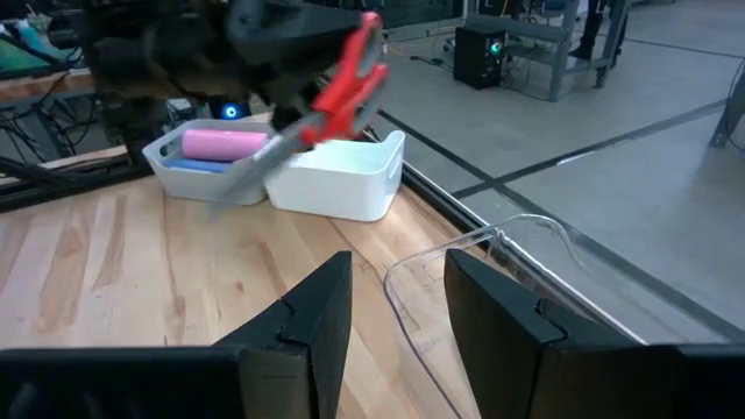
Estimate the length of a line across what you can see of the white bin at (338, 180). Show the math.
True size ≈ 19.2 cm
Edges: (268, 192), (400, 173)
Apparent size = √((400 − 268)² + (192 − 173)²) = 133 px
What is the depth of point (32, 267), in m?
0.494
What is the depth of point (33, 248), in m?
0.525
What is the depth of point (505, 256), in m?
0.440
